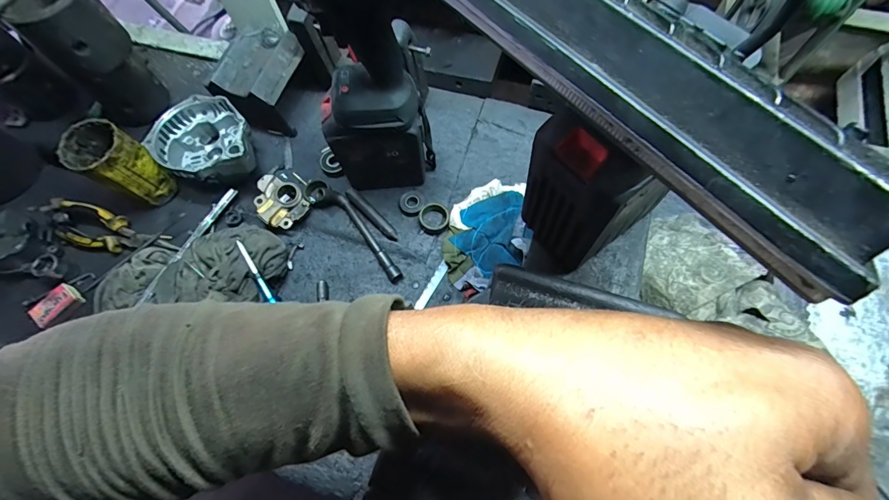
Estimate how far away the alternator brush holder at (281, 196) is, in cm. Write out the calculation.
Edges: (282, 170), (282, 230)
True size across the line of sight ≈ 8.1 cm
Size in pixels = 230 - 170 = 60 px
Focal length ≈ 390 px
Distance = focal length * true size / size in pixels = 390 * 8.1 / 60 = 52.6 cm
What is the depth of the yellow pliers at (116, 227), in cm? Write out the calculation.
Edges: (42, 209), (180, 249)
True size across the line of sight ≈ 20.0 cm
Size in pixels = sqrt((180 - 42)^2 + (249 - 209)^2) = 144 px
Distance = focal length * true size / size in pixels = 390 * 20.0 / 144 = 54.2 cm
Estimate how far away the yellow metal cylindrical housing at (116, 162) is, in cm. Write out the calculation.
Edges: (60, 136), (177, 187)
True size across the line of sight ≈ 17.3 cm
Size in pixels = sqrt((177 - 60)^2 + (187 - 136)^2) = 128 px
Distance = focal length * true size / size in pixels = 390 * 17.3 / 128 = 52.7 cm
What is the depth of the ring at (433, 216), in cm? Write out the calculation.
Edges: (433, 202), (433, 235)
True size across the line of sight ≈ 4.4 cm
Size in pixels = 235 - 202 = 33 px
Distance = focal length * true size / size in pixels = 390 * 4.4 / 33 = 52.0 cm
